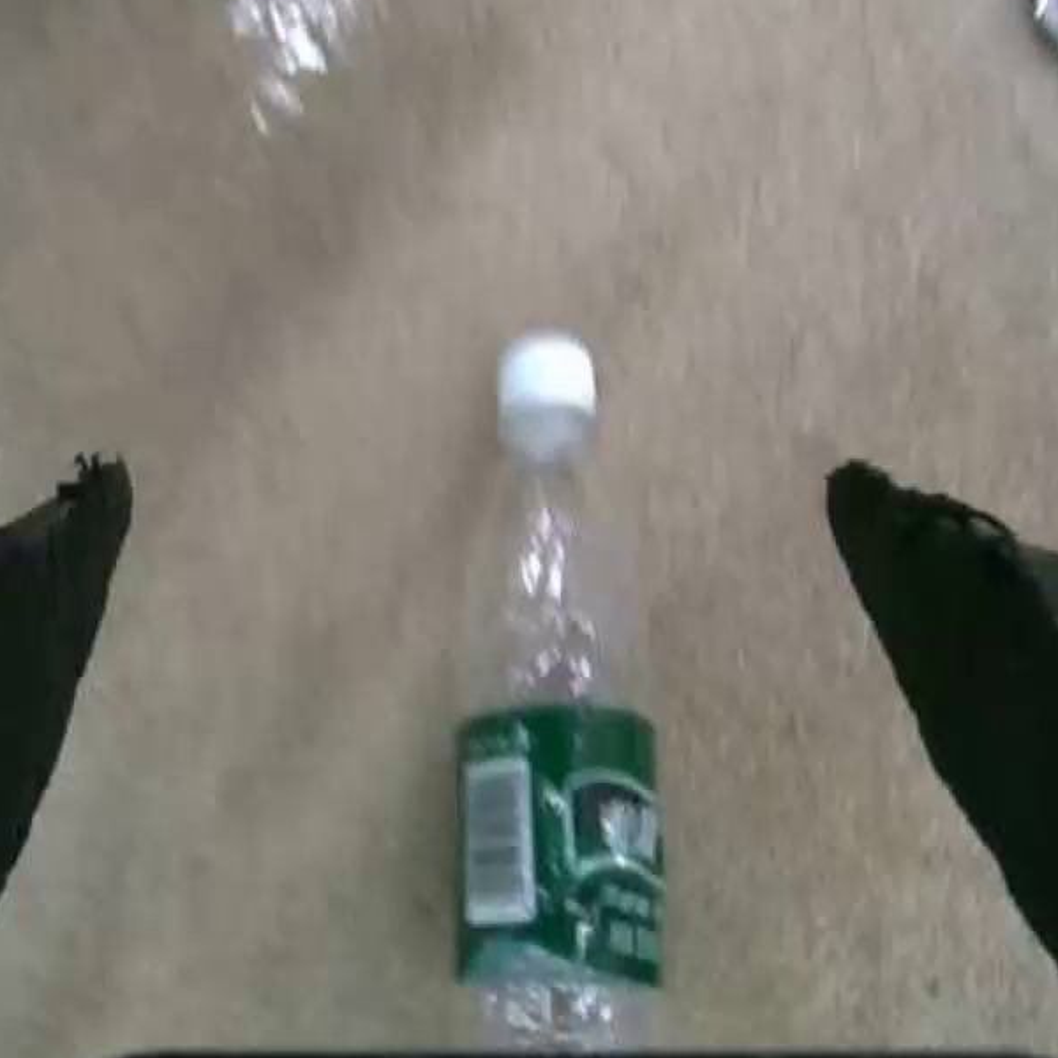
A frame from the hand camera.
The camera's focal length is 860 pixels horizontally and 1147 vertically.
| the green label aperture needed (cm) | 5.3 |
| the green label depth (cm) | 21.4 |
